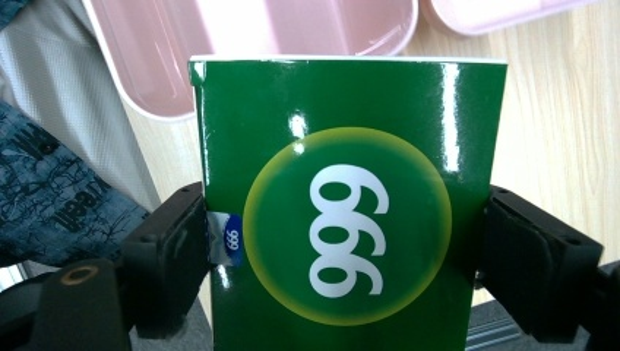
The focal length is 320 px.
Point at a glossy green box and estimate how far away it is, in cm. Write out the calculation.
Location: (347, 142)
Opposite edges: (206, 204), (484, 204)
Size in the image = 484 - 206 = 278 px
Actual size ~ 7.1 cm
Depth = focal length * actual size / size in the image = 320 * 7.1 / 278 = 8.2 cm
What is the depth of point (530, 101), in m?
0.31
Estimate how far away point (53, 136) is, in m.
0.32
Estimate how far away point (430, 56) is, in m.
0.30
